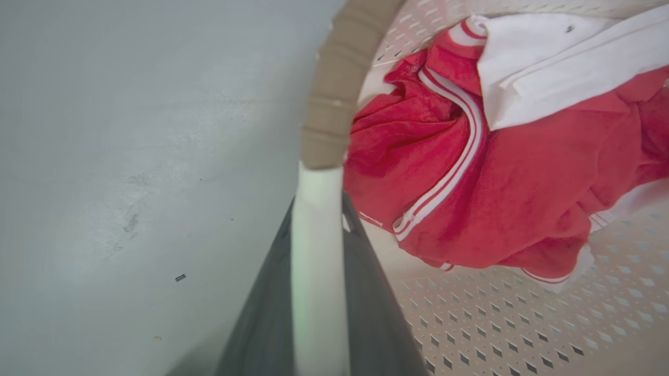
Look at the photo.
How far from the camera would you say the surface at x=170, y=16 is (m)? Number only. 0.177
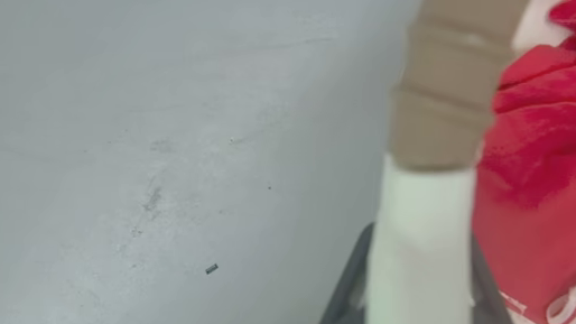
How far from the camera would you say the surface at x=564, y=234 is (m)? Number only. 0.190
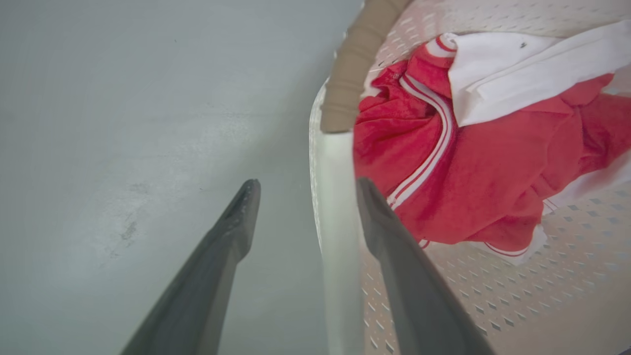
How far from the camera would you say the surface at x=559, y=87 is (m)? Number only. 0.185
